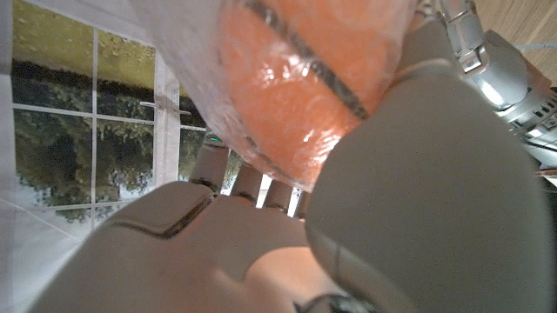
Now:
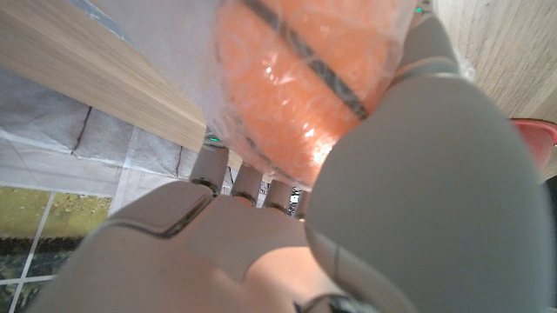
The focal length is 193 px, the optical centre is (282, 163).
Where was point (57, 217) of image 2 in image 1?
[107, 59]
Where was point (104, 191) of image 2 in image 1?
[146, 39]
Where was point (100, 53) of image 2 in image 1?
out of view
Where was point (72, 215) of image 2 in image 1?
[121, 60]
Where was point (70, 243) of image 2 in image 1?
[127, 89]
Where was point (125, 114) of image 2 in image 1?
out of view
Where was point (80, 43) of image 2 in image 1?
out of view
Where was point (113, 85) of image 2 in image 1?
out of view
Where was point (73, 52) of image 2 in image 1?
out of view
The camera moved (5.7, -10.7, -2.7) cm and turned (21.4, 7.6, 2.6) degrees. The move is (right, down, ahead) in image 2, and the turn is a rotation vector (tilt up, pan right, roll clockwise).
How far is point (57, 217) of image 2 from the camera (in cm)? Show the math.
In image 1: (107, 59)
Lens distortion: small, but non-square pixels can throw off triangulation
Depth by eye ≈ 32.2 cm
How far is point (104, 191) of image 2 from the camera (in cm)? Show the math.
In image 1: (146, 39)
Lens distortion: small, but non-square pixels can throw off triangulation
Depth by eye ≈ 37.1 cm
